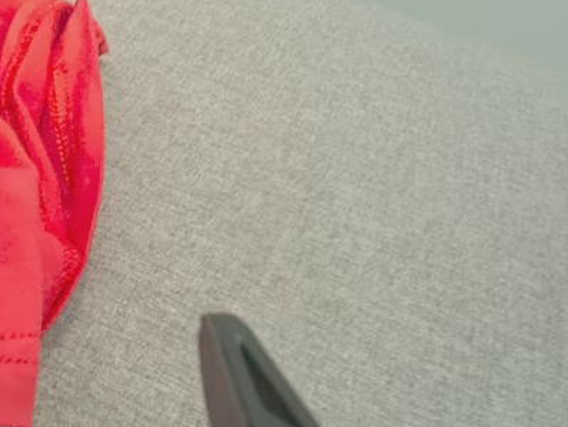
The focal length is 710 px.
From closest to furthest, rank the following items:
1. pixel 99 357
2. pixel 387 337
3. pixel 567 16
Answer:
pixel 99 357, pixel 387 337, pixel 567 16

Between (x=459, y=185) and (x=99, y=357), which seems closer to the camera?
(x=99, y=357)

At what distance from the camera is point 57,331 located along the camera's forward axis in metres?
0.184

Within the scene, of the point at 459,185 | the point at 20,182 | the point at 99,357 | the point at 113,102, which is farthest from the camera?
the point at 459,185

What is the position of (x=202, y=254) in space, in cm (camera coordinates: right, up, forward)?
(-2.4, -1.3, 22.4)

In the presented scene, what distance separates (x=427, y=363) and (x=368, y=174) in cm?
8.5

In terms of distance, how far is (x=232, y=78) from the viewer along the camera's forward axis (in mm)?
309

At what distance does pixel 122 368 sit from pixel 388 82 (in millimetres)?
214

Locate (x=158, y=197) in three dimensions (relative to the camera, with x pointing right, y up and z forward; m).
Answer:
(-0.040, 0.006, 0.236)

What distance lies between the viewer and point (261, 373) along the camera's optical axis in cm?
9.6

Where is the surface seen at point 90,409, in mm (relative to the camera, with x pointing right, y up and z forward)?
(-46, -49, 172)

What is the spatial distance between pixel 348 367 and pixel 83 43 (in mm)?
132

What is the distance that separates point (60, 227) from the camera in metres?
0.194

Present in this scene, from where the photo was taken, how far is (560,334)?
0.848 ft

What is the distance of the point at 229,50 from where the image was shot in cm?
32.7

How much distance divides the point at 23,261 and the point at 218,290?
0.088 meters

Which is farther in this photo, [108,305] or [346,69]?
[346,69]

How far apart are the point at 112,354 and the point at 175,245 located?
0.048 metres

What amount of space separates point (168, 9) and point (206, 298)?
179 millimetres

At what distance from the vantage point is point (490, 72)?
0.416 m

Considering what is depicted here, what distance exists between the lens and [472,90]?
1.248 ft

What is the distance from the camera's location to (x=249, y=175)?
261 millimetres

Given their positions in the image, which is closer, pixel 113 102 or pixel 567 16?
pixel 113 102
